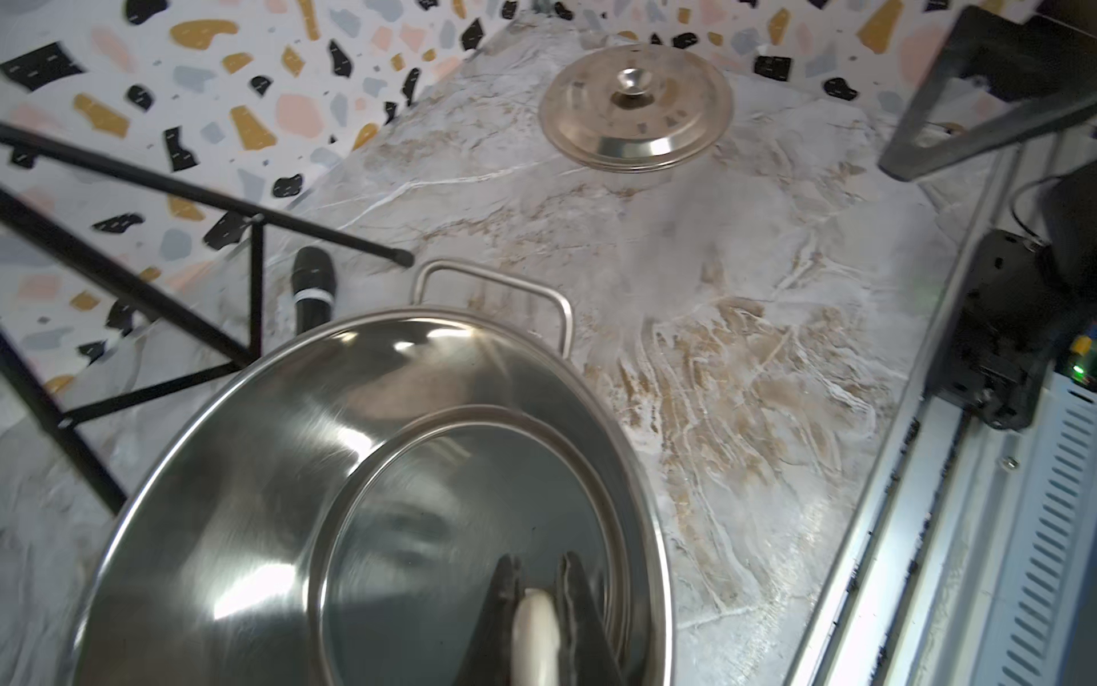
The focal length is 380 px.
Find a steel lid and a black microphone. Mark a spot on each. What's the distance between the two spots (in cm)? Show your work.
Steel lid: at (634, 106), depth ≈ 52.4 cm
Black microphone: at (314, 272), depth ≈ 41.9 cm
Offset across the image ≈ 44.2 cm
Depth offset = 52.4 − 41.9 = 10.5 cm
Straight-line distance = √(offset across the image² + depth offset²) = √(44.2² + 10.5²) = 45.4 cm
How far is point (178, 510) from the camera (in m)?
0.198
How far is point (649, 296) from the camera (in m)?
0.410
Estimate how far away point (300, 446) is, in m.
0.247
